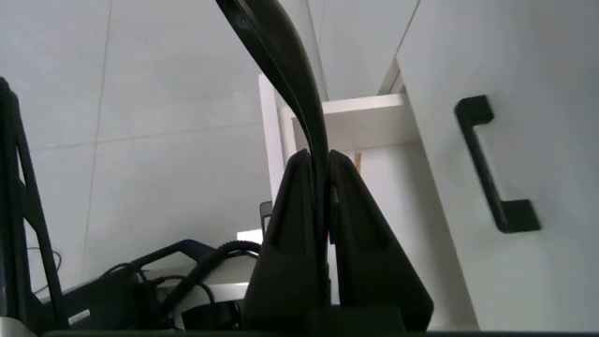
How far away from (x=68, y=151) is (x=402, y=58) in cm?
103.5

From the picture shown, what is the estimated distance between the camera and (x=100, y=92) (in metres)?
1.02

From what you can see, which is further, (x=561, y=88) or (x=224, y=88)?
(x=224, y=88)

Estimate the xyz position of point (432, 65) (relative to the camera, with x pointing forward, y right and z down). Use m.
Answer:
(0.295, 0.133, -0.102)

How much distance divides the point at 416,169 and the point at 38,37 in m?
1.41

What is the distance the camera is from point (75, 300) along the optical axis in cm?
50.7

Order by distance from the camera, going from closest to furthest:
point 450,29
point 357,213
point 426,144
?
point 357,213
point 450,29
point 426,144

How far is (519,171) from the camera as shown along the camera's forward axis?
202 millimetres

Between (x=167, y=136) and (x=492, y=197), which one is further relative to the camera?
(x=167, y=136)

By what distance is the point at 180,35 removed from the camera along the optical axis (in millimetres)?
1076

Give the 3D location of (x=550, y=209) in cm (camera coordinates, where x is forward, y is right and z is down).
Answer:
(18.2, 15.4, 2.4)

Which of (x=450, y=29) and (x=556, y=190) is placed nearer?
(x=556, y=190)

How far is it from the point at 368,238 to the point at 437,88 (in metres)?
0.26

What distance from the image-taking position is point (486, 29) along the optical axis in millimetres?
218

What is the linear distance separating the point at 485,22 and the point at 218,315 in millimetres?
599

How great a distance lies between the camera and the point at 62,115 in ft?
3.28

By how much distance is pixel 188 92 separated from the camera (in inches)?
39.10

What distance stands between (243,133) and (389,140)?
1.750 feet

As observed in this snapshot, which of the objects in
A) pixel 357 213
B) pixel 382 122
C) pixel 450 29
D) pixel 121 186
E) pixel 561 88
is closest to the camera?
pixel 357 213

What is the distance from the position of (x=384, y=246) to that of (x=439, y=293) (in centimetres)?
43.7

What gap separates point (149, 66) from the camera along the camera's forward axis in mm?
1040

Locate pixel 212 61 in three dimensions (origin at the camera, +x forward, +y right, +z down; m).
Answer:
(1.027, -0.285, -0.364)

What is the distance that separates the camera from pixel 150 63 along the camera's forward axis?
1046 millimetres
